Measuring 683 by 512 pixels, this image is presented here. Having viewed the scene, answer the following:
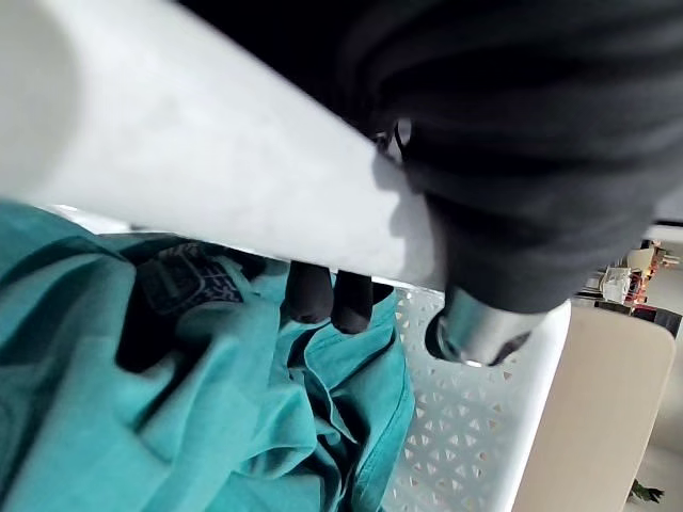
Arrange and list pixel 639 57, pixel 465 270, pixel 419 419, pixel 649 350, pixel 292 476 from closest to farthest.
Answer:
pixel 639 57
pixel 465 270
pixel 292 476
pixel 419 419
pixel 649 350

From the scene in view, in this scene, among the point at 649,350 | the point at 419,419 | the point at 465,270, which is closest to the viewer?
the point at 465,270

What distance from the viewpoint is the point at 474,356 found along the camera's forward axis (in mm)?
95

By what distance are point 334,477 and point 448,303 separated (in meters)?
0.16

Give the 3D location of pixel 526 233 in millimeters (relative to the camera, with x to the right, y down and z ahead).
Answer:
(32, -6, 59)

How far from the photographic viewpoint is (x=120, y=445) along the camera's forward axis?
9.4cm

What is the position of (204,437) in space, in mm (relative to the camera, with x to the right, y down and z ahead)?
(-46, 55, 104)

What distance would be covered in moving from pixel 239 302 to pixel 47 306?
0.06 metres

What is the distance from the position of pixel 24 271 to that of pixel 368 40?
11.1cm

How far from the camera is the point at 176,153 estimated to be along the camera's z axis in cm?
5.1

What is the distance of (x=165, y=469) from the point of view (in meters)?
0.10

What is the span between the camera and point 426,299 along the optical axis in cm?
22.4

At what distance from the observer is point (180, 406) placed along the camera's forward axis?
10.0cm

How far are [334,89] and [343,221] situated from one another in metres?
0.03

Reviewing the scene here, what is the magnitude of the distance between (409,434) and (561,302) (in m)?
0.19

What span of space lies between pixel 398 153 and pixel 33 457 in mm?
120

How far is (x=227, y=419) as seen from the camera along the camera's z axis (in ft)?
0.36

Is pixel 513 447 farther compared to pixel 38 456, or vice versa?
pixel 513 447

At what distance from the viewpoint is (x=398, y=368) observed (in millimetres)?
215

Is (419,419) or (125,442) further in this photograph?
(419,419)

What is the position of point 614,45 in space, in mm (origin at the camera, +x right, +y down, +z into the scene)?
(30, -25, 36)

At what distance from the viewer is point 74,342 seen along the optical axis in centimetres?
9.6

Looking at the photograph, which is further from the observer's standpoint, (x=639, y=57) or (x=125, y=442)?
(x=125, y=442)
